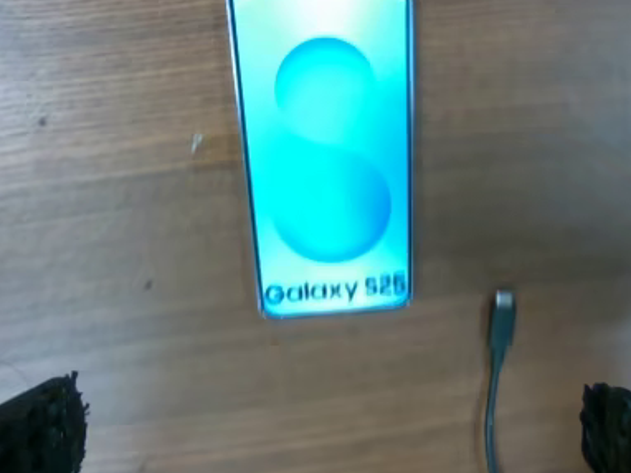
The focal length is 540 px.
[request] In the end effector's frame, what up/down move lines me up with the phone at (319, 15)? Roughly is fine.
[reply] 2 inches up
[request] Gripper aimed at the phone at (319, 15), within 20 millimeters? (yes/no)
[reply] no
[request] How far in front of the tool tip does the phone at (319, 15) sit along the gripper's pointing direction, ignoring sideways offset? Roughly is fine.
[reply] approximately 6 inches
